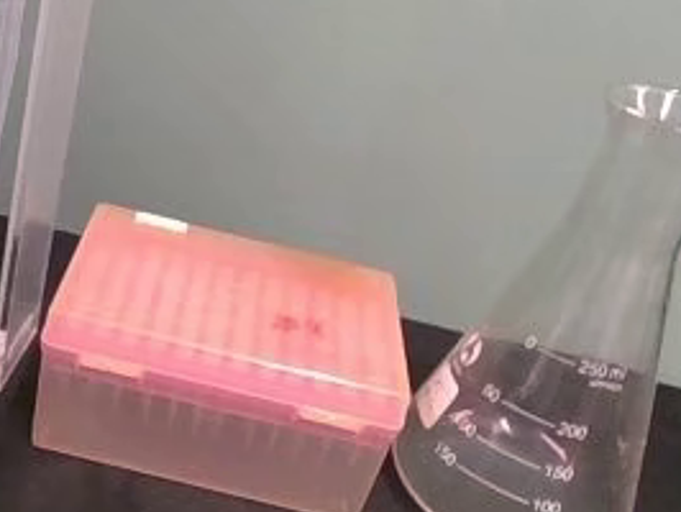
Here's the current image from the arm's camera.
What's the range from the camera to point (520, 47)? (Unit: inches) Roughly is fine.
It's 28 in away.
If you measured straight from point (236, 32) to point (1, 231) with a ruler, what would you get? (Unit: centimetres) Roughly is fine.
About 31 cm apart.
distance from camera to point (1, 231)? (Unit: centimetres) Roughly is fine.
Close to 44 cm.
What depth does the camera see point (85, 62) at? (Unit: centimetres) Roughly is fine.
Depth: 71 cm.
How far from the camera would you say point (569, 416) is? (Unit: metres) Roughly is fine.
Its depth is about 0.32 m.
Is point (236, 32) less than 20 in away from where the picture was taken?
No
